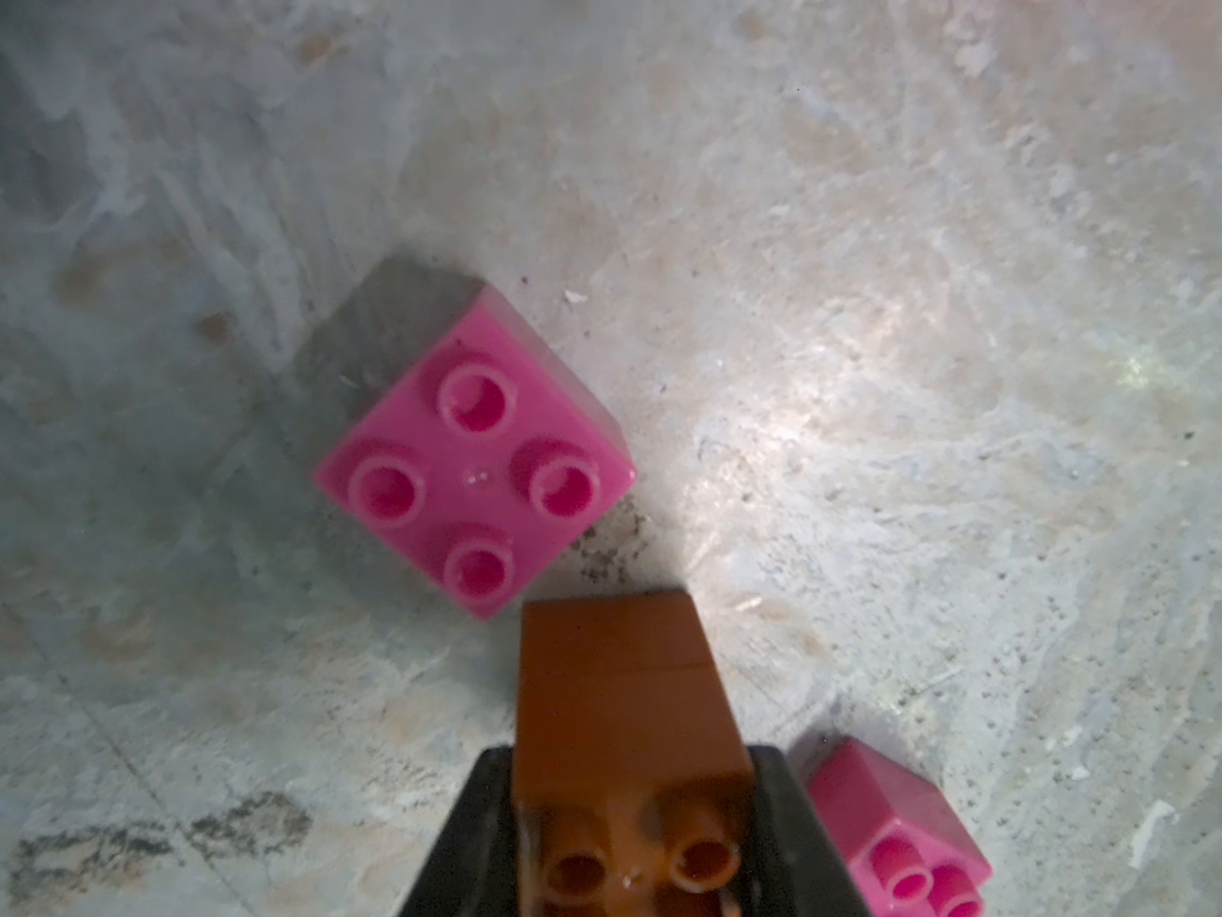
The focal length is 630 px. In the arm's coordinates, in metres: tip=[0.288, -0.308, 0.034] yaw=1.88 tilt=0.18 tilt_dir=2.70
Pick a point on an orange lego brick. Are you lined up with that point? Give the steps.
Orange lego brick: at (629, 724)
Spot straight below the gripper: (625, 774)
Error right in the image ~ 0.000 m
Error up in the image ~ 0.014 m
Image right, in the arm's axes = (cos(yaw), sin(yaw)) = (cos(1.88), sin(1.88)) = (-0.304, 0.953)
Image up, in the arm's axes = (-sin(yaw), cos(yaw)) = (-0.953, -0.304)
Move = error right * image right + error up * image up = 0.000 * (-0.304, 0.953) + 0.014 * (-0.953, -0.304) = (-0.013, -0.004) m
Goal = tip + move = (0.288, -0.308) + (-0.013, -0.004) = (0.275, -0.312) m
Distance to move = sqrt((-0.013)**2 + (-0.004)**2) = 0.014 m
Lined up (within 0.02 m)? 0.014 < 0.02, so yes
